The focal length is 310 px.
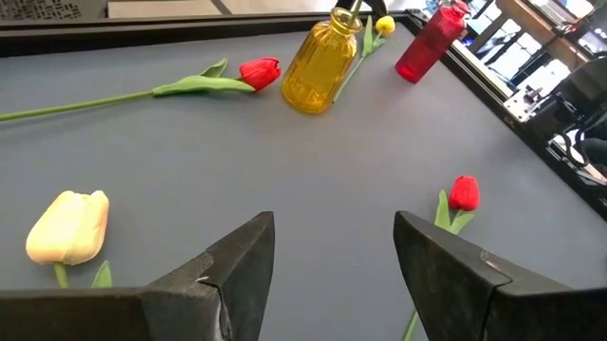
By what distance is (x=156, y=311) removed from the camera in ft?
0.12

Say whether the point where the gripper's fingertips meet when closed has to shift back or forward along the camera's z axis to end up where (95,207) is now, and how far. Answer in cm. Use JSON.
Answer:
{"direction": "forward", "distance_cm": 8.2}

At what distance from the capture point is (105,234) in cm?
20.8

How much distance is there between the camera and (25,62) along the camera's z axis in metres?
0.25

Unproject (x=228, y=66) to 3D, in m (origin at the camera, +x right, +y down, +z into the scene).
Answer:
(-0.092, -0.125, 0.358)

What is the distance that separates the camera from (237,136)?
1.003 feet

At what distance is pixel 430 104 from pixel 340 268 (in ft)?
1.20

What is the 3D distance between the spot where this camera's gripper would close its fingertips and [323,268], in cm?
16.7

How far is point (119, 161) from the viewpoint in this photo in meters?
0.24

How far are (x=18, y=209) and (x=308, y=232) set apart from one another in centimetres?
20.7

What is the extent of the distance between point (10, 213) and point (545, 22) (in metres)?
2.11

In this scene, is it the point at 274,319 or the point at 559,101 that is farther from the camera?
the point at 559,101

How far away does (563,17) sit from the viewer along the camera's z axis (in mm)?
1698

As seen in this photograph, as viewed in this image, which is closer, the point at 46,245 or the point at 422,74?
the point at 46,245

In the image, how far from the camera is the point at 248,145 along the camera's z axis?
0.30 meters

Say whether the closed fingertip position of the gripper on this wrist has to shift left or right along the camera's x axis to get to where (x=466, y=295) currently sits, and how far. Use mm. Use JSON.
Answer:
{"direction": "right", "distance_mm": 24}

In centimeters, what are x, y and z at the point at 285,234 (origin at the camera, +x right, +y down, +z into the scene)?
(-1.8, 5.3, 26.8)

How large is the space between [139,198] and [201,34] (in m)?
0.22

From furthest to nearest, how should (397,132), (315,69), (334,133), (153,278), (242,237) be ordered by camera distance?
(397,132)
(334,133)
(315,69)
(153,278)
(242,237)

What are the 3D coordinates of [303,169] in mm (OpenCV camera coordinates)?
(-3, -5, 319)

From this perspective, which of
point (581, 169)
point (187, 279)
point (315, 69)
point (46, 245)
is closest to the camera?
point (187, 279)

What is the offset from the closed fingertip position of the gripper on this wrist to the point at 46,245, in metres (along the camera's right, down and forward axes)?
(-0.155, 0.021, 0.060)

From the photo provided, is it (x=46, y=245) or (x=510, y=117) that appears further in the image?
(x=510, y=117)

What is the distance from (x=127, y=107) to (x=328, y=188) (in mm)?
202

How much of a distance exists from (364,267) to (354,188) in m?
0.09

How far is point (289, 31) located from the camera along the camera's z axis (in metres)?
0.46

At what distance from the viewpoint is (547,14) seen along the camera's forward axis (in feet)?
5.34
